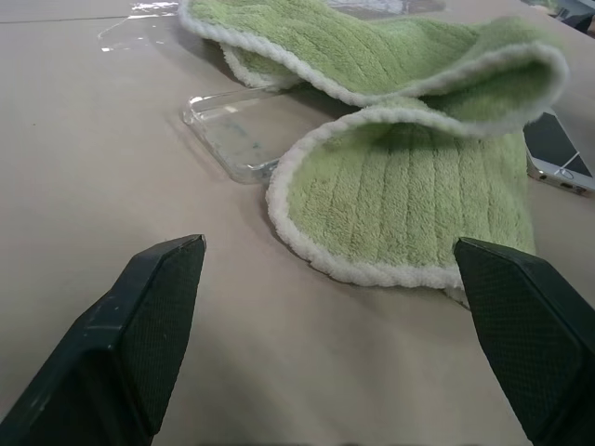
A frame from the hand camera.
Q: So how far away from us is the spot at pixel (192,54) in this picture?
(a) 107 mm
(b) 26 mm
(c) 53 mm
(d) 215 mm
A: (d)
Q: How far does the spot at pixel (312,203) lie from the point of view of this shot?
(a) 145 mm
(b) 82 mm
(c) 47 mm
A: (a)
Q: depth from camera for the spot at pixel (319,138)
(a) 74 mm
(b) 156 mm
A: (b)
